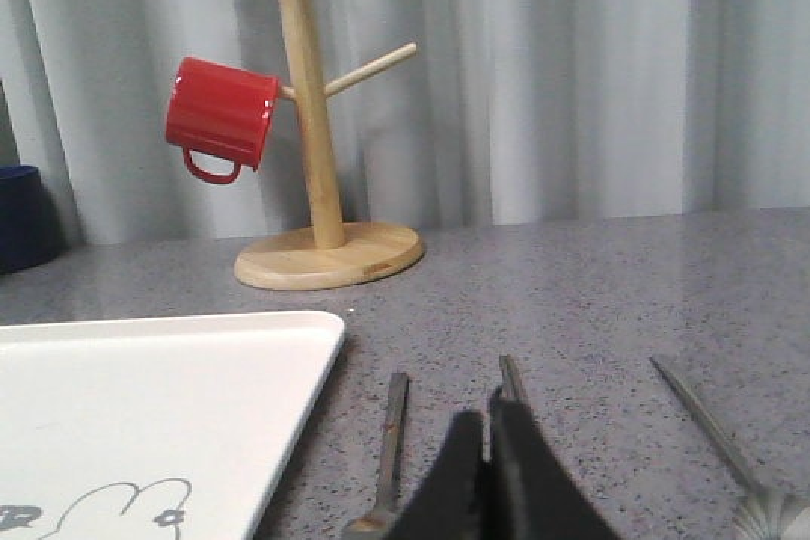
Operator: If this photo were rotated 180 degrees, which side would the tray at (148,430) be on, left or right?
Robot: Right.
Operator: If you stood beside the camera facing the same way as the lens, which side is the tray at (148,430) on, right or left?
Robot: Left.
